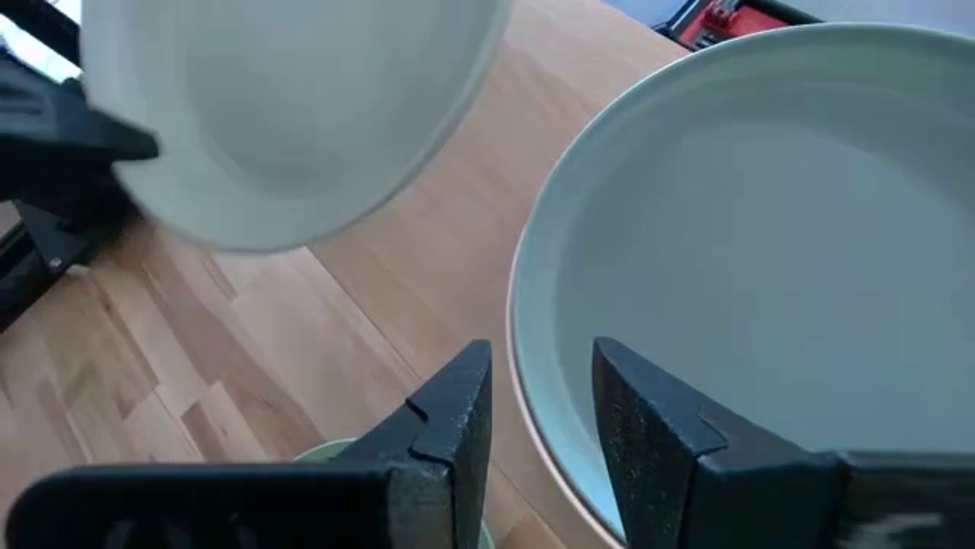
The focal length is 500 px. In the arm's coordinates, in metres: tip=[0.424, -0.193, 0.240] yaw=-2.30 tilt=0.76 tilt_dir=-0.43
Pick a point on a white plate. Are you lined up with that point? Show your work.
White plate: pixel (302, 96)
Spot straight below the gripper: (611, 426)
Gap right in the picture ≈ -0.098 m
Gap up in the picture ≈ 0.115 m
Picture right, in the arm's axes = (cos(yaw), sin(yaw)) = (cos(-2.30), sin(-2.30)) = (-0.666, -0.746)
Picture up, in the arm's axes = (-sin(yaw), cos(yaw)) = (0.746, -0.666)
Move = gap right × picture right + gap up × picture up = -0.098 × (-0.666, -0.746) + 0.115 × (0.746, -0.666) = (0.151, -0.003) m
New position = tip + move = (0.424, -0.193) + (0.151, -0.003) = (0.575, -0.196) m
Distance to move = √(0.151² + (-0.003)²) = 0.151 m
Lined up (within 0.02 m)? 0.151 ≥ 0.02, so no
